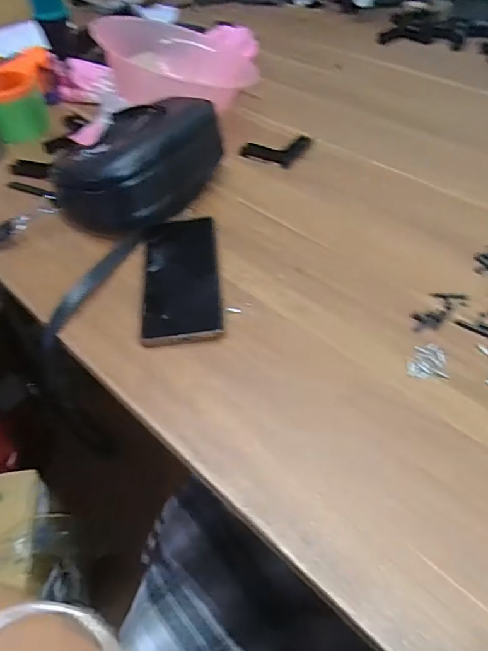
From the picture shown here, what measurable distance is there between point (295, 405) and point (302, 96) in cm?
53.7

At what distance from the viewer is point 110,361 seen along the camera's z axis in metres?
0.405

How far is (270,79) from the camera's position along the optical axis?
29.79 inches

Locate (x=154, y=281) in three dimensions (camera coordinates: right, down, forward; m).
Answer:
(-0.156, -0.078, 0.820)

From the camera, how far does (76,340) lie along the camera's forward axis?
1.396 ft

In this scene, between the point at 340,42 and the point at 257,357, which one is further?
the point at 340,42

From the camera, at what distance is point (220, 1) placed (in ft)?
3.388

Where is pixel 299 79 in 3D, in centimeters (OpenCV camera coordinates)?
(9.0, -40.0, 76.3)

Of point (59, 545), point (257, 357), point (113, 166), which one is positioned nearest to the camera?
point (257, 357)

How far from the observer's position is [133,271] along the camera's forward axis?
472mm

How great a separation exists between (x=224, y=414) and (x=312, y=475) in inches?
3.16

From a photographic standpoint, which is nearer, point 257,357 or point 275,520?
point 275,520

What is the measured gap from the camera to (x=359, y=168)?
0.581 meters

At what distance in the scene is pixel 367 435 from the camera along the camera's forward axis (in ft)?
1.148

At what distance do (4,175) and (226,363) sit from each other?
0.433 m

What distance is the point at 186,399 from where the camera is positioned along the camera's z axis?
37.4 centimetres

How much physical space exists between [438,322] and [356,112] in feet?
1.319

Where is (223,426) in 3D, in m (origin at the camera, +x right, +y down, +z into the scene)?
(-0.016, 0.077, 0.359)

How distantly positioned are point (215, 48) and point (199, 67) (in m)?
0.035

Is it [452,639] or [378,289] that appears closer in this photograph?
[452,639]

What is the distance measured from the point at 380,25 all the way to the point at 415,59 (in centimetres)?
15.5

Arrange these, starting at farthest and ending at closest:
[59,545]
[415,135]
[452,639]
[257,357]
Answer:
[59,545] > [415,135] > [257,357] > [452,639]

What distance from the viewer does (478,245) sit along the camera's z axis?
19.06 inches
